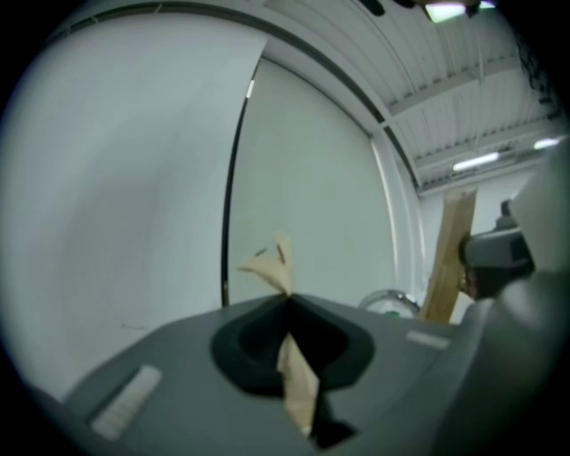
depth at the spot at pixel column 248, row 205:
15 inches
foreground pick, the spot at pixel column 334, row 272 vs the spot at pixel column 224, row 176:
the spot at pixel column 224, row 176
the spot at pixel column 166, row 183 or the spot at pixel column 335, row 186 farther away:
the spot at pixel column 335, row 186
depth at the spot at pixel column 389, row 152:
47 inches
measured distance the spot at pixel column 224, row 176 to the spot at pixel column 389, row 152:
70 inches
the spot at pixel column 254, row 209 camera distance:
15 inches
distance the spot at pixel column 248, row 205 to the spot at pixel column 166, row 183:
9 inches
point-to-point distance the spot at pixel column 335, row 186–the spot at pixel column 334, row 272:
16 inches
